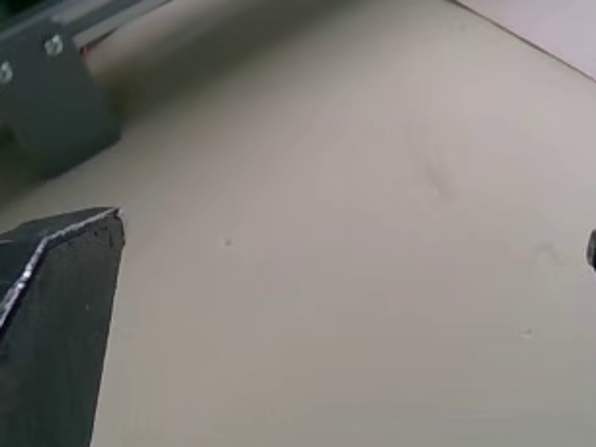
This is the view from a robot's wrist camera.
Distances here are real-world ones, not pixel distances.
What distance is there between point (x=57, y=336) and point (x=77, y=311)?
0.007 m

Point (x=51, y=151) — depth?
0.358 m

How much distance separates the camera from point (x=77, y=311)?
0.084 m

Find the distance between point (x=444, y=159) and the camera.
0.317 m

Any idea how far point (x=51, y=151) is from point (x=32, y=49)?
0.050 m

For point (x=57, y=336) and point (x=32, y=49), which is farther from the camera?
Point (x=32, y=49)

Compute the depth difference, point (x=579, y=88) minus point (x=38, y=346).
0.257 m

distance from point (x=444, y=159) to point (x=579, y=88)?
0.069 m

